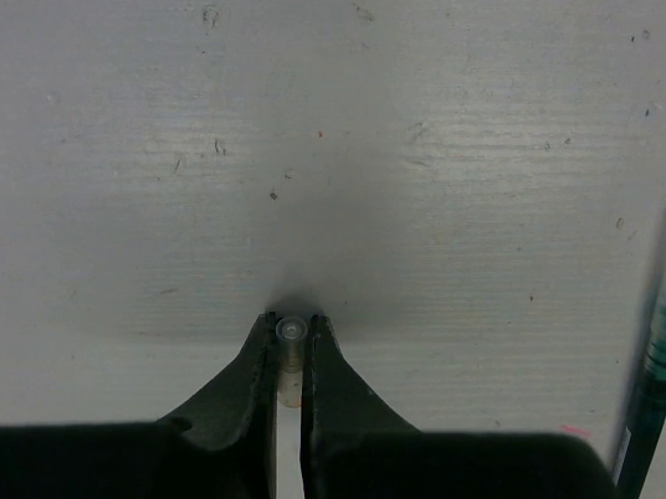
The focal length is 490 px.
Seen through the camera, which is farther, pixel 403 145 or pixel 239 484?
pixel 403 145

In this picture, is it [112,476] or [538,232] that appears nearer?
[112,476]

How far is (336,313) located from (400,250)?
0.029m

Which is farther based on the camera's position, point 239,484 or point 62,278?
point 62,278

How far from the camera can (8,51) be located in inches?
4.39

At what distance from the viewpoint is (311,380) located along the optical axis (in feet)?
0.313

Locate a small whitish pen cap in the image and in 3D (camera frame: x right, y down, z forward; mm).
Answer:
[290, 333], at (-11, 22, 128)

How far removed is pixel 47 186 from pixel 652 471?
0.228 metres

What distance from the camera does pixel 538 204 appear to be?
12.8cm

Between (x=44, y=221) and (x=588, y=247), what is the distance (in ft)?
0.499

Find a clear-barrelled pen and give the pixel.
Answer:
(662,359)

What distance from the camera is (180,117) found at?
0.119 m

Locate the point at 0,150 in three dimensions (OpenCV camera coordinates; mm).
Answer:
(-86, -26, 124)

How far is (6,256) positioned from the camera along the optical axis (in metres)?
0.140

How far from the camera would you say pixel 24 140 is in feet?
0.401

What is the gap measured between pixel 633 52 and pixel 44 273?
0.545 feet

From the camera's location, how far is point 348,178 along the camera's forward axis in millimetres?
126

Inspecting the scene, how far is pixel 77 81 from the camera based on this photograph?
0.115 metres

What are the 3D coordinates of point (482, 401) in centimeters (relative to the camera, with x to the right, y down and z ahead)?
(5.1, 5.2, 16.5)
